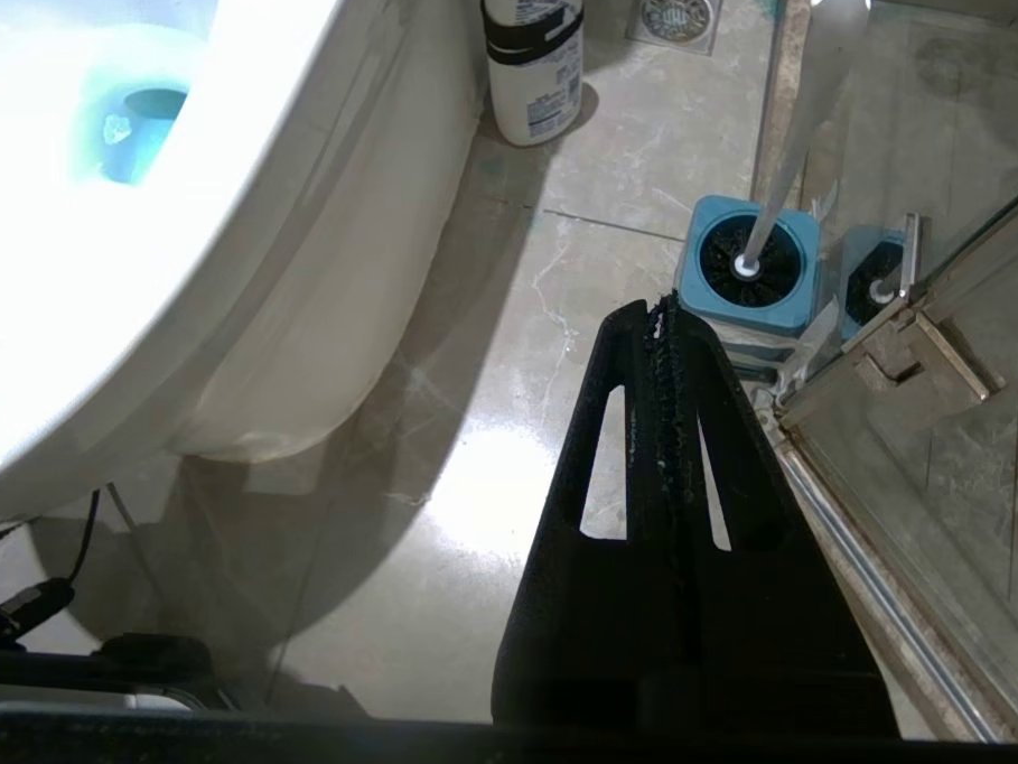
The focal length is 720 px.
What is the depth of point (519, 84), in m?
0.673
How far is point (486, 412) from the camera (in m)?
0.690
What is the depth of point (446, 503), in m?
0.669
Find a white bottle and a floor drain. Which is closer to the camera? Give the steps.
White bottle: pixel (532, 9), depth ~ 59.3 cm
Floor drain: pixel (676, 3), depth ~ 83.6 cm
Compare the depths: 59.3 < 83.6
Closer to the camera: white bottle
